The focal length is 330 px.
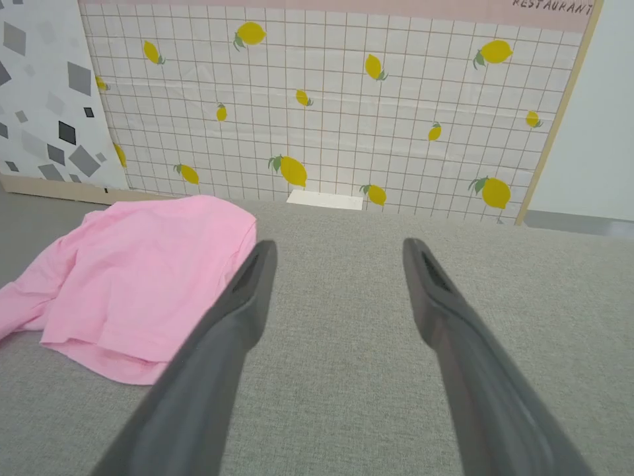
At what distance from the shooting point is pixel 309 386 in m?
0.235

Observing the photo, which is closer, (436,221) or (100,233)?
(100,233)

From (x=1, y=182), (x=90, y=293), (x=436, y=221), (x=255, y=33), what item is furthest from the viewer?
(x=1, y=182)

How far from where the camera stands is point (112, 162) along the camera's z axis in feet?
3.575

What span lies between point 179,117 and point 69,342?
2.790 feet

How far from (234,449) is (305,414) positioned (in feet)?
0.156

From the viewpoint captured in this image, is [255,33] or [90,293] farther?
[255,33]

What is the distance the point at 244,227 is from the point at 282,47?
0.672 m

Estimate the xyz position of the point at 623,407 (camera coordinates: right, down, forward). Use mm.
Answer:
(217, 121, 218)

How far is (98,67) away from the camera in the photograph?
91.7 cm

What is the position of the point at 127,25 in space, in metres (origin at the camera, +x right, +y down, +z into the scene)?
(-0.506, -0.568, 0.842)

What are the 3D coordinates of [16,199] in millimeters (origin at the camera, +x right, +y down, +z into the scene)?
(-1167, -149, 1246)

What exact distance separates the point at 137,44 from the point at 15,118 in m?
0.569

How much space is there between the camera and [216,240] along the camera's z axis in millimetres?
322

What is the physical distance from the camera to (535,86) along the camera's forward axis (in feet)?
2.490

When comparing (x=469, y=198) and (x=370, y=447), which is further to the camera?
(x=469, y=198)

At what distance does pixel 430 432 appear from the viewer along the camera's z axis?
0.208 metres

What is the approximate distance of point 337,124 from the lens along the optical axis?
89.4 centimetres

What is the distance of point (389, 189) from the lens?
97.2 cm

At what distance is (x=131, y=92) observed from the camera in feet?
3.095

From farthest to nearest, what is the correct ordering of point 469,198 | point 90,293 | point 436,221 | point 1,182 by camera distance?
point 1,182 → point 469,198 → point 436,221 → point 90,293

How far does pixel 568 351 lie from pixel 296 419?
0.733 ft

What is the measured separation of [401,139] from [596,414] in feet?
2.559
